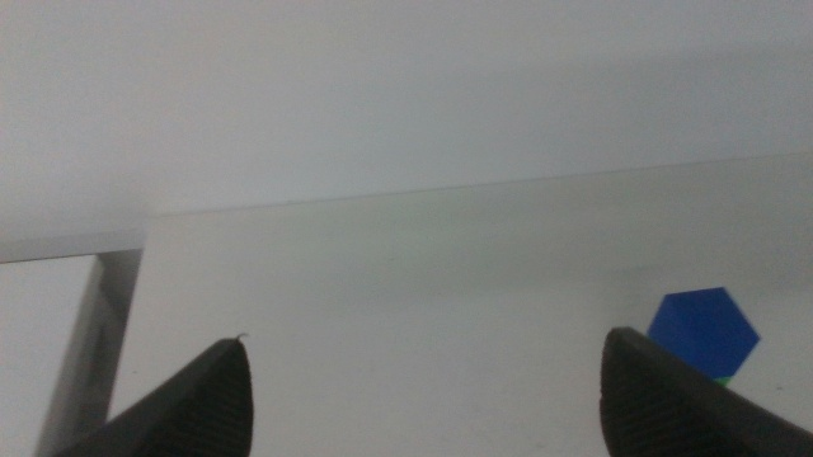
Looking down the gripper's axis, how far ahead of the tips is the blue cube in inches? Roughly is fine. Answer in a sentence. Along the gripper's pointing direction, the blue cube lies ahead of the fingertips by 11 inches.
Sideways move to line up with the blue cube, please. Use inches. Roughly is fine. Answer in a sentence. In the left-right direction, the blue cube is displaced from the claw by 8 inches to the right.
